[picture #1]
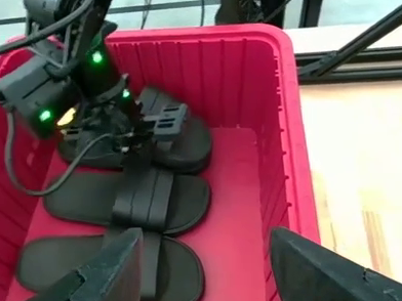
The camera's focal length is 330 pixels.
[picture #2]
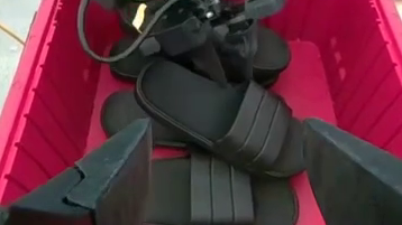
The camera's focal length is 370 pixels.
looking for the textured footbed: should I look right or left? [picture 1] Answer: left
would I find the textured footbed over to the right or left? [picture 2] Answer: right
